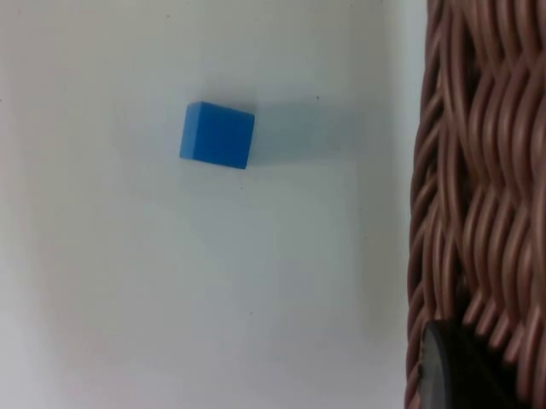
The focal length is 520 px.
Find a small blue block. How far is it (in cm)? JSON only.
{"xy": [218, 135], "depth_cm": 26.2}
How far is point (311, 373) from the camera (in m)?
0.325
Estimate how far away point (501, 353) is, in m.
0.117
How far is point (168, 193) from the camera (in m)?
0.283
